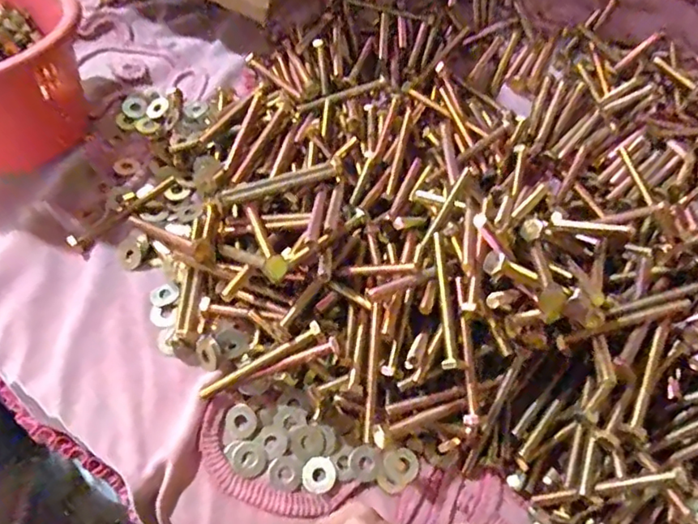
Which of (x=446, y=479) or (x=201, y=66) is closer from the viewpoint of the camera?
(x=446, y=479)

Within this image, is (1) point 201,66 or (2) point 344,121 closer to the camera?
(2) point 344,121

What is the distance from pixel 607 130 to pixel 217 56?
437 millimetres

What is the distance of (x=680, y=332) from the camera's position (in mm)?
405

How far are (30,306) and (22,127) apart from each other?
185 mm

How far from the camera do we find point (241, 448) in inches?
16.06

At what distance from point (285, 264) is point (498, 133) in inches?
10.40

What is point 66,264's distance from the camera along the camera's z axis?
1.568 ft

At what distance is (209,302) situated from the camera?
432 millimetres

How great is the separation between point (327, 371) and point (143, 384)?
0.148 m

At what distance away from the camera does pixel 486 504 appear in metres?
0.398

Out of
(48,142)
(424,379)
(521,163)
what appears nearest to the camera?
(424,379)

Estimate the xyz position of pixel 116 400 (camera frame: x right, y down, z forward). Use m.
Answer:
(-0.183, 0.109, 0.427)

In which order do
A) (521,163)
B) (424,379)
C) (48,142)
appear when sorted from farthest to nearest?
(48,142), (521,163), (424,379)

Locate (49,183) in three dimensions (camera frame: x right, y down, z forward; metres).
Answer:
(-0.285, -0.074, 0.517)

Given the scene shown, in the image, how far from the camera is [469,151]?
1.697 feet

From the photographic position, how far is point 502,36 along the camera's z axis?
0.652 meters

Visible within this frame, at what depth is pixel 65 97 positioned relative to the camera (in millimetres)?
525

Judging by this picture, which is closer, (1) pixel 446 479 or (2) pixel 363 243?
(1) pixel 446 479

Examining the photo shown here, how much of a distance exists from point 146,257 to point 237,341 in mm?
119

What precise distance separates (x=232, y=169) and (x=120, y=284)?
0.139m

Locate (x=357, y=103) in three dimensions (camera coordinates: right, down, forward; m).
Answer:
(0.009, -0.165, 0.564)

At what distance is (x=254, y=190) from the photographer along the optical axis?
1.515ft
